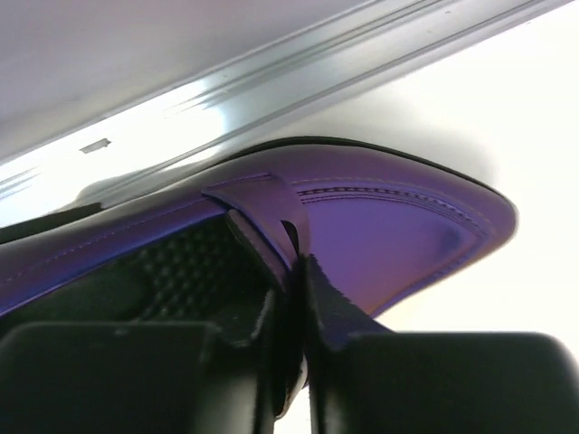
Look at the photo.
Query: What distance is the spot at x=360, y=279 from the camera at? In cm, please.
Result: 17.4 centimetres
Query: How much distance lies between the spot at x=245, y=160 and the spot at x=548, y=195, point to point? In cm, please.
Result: 22.0 centimetres
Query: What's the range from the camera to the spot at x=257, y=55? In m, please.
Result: 0.183 metres
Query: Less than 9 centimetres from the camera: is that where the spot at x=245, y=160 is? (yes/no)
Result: no
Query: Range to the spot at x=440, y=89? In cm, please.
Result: 20.8 centimetres
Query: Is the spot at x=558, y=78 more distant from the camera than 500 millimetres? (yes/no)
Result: no
